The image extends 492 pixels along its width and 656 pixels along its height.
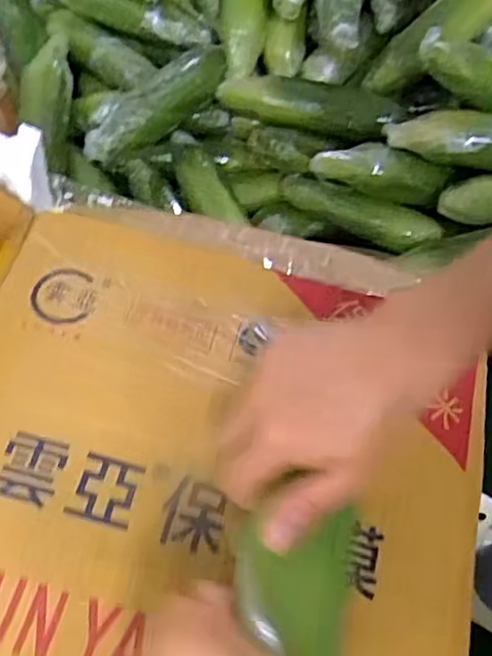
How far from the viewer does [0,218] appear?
0.492 metres

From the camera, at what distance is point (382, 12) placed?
783 mm

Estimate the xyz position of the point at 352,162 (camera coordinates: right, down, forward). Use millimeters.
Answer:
(118, -176, 733)

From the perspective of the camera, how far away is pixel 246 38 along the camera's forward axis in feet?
2.522

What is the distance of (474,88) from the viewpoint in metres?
0.702

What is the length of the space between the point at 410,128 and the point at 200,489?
20.22 inches

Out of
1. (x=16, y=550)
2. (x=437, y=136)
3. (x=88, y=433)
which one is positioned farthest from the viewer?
(x=437, y=136)

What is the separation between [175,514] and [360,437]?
121mm

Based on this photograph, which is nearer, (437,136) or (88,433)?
(88,433)

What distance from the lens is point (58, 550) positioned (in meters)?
0.338

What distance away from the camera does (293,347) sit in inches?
12.97

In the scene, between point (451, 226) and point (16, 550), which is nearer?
point (16, 550)

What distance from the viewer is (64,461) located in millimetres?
365

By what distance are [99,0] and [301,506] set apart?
776mm

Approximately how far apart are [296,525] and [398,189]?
0.548m

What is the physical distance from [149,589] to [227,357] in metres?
0.148

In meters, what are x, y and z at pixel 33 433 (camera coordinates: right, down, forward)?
(-0.123, 0.064, 0.372)

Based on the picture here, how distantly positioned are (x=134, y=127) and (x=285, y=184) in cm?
18.7

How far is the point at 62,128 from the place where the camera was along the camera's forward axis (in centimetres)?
84.2

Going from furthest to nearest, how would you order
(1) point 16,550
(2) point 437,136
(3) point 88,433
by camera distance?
1. (2) point 437,136
2. (3) point 88,433
3. (1) point 16,550

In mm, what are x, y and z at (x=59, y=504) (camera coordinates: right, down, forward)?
(-104, 101, 351)

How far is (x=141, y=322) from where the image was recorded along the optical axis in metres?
0.420
